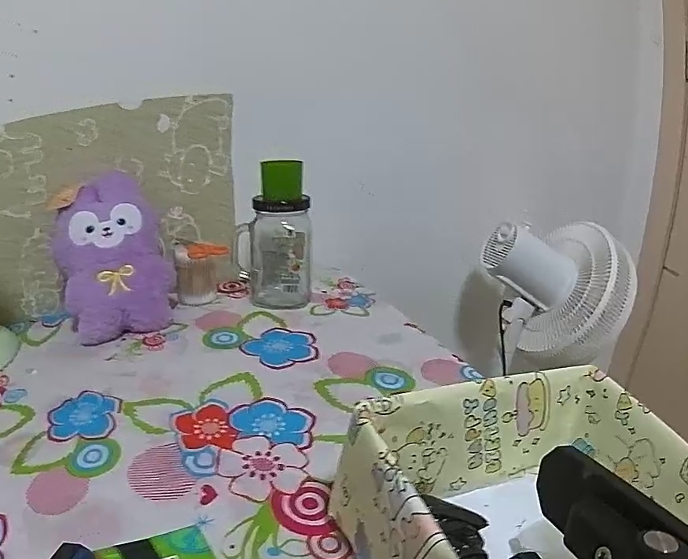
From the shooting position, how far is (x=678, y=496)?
0.226 meters

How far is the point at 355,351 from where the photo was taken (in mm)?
519

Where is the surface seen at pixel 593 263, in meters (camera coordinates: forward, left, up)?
(0.756, -0.423, 0.050)

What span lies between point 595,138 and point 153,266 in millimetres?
968

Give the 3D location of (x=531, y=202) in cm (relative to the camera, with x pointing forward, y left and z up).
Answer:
(95.7, -38.8, 17.8)

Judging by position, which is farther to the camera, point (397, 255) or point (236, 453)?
point (397, 255)

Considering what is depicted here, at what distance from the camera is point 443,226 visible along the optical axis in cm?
87.8

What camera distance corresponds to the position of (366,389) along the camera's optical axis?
0.446 meters

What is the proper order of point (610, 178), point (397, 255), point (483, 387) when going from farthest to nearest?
point (610, 178)
point (397, 255)
point (483, 387)

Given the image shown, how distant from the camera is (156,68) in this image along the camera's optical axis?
58.3 centimetres

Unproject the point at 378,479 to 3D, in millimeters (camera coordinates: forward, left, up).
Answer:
(211, -17, -92)

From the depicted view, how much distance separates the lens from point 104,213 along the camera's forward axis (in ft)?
1.778

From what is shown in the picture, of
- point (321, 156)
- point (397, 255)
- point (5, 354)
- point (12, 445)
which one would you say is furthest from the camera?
point (397, 255)

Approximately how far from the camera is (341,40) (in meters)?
0.686

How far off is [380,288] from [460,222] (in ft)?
0.662

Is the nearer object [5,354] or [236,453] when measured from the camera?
[236,453]

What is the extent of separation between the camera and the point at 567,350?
0.740 m

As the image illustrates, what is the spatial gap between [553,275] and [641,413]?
0.536 metres

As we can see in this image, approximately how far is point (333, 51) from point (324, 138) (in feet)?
0.467

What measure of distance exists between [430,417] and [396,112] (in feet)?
2.012

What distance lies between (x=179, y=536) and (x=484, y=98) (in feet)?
2.797

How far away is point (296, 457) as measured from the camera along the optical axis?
1.136ft
